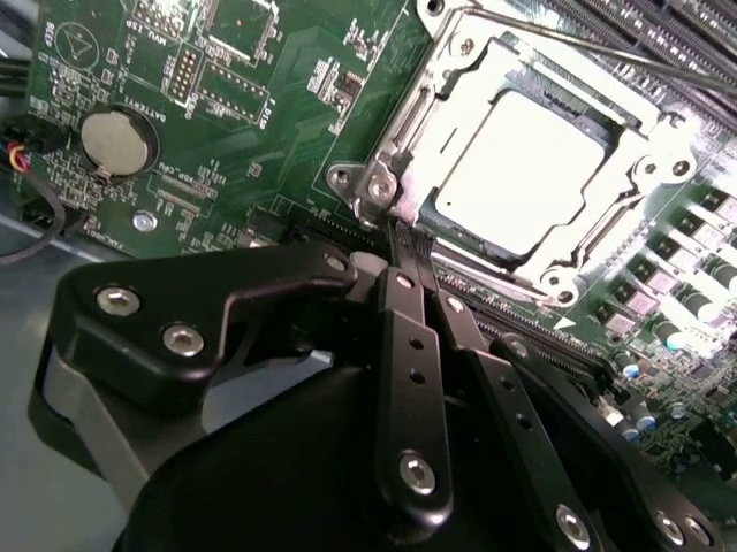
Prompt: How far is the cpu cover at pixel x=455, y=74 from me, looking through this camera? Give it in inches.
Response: About 5.0 in

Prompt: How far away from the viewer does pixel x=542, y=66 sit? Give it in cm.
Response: About 12.9 cm

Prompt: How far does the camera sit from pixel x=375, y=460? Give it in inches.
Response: About 2.5 in

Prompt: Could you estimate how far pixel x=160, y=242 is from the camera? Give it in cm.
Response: About 16.1 cm

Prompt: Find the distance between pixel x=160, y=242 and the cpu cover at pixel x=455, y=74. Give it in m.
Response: About 0.113 m

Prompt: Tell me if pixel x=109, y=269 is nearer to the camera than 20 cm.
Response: Yes

